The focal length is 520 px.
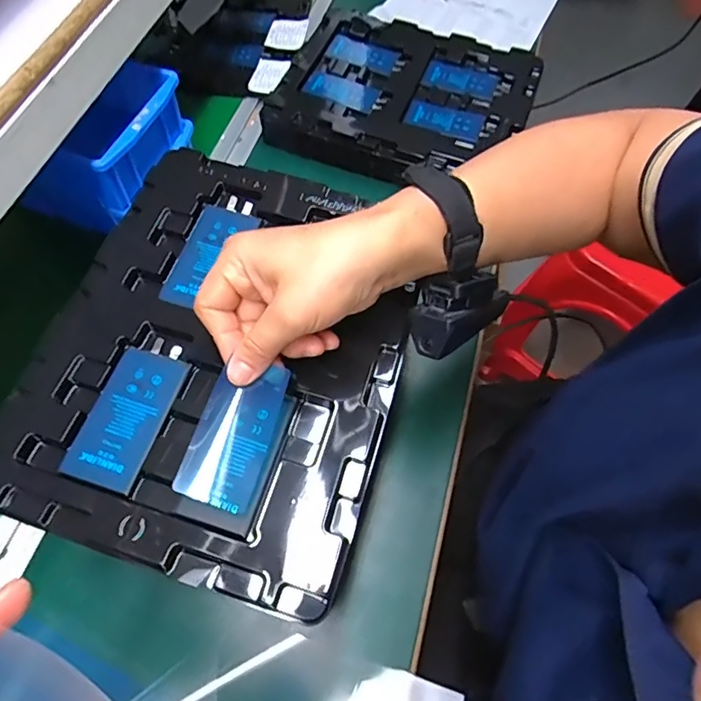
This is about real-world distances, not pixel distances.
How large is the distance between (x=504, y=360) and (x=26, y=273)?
917 millimetres

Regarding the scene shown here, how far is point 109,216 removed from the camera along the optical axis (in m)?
0.488

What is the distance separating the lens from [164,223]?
0.369 metres

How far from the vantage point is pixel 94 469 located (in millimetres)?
297

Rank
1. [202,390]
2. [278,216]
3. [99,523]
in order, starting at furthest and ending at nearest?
1. [278,216]
2. [202,390]
3. [99,523]

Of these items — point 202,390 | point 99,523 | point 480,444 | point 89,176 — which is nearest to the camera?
point 99,523

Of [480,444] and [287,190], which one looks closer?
[287,190]

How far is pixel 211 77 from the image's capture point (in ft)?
2.081

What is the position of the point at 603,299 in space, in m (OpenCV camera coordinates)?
(0.428, -0.088, 0.898)

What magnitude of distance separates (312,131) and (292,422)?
0.369 m

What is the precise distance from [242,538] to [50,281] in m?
0.511

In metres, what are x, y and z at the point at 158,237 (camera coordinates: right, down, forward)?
(-0.138, -0.081, 0.368)

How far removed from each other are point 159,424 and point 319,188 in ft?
0.660

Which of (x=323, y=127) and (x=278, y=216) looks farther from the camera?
(x=323, y=127)

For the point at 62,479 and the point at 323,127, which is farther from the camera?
the point at 323,127

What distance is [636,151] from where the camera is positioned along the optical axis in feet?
1.236

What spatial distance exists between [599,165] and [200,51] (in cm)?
55.1

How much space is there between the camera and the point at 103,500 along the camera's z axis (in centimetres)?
28.7

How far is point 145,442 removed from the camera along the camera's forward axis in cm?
30.8

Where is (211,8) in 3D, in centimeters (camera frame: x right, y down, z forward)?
(-18.8, -46.4, 68.2)

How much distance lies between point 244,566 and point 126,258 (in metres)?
0.214

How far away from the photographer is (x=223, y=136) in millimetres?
610

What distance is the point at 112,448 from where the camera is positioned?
0.998 feet
